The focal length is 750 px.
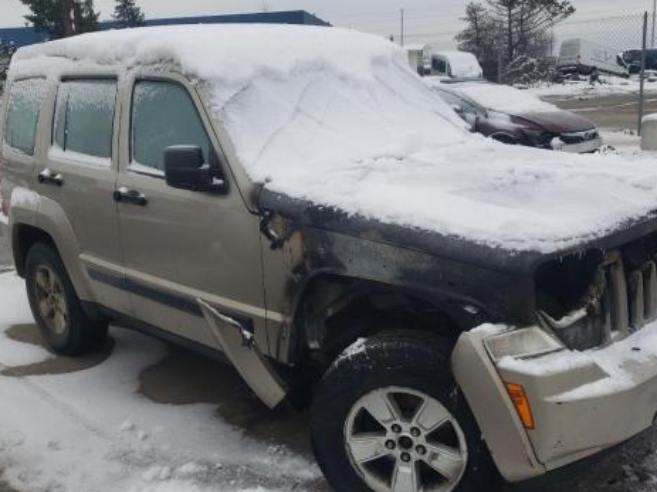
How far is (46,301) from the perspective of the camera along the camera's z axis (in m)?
5.04

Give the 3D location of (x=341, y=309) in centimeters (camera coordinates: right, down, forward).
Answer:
(5, 26, 310)

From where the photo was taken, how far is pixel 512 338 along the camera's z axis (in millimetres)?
2444

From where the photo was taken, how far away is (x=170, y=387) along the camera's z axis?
441 cm

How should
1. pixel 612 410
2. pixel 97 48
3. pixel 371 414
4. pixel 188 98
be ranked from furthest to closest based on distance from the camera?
pixel 97 48
pixel 188 98
pixel 371 414
pixel 612 410

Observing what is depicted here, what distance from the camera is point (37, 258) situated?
491 centimetres

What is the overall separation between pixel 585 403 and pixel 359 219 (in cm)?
104

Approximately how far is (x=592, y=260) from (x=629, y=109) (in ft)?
71.7

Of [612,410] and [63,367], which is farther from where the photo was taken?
[63,367]

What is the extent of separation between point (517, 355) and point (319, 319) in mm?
983

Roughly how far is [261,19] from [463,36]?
44.3ft

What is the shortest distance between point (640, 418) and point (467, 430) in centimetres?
60

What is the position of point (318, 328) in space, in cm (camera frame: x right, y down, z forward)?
(-4, 35, 317)

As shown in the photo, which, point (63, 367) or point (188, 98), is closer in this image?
point (188, 98)

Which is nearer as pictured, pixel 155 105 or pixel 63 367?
pixel 155 105

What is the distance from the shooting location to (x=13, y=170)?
16.4ft

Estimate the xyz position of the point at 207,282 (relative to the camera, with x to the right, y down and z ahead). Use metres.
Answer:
(-0.56, 0.17, 3.52)

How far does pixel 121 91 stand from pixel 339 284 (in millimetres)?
1745

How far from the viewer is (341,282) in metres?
3.05

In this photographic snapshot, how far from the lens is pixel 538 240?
246 centimetres

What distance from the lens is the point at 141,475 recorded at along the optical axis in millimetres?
3421

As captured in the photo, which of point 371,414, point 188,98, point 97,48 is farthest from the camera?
point 97,48

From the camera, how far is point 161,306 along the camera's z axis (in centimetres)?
386
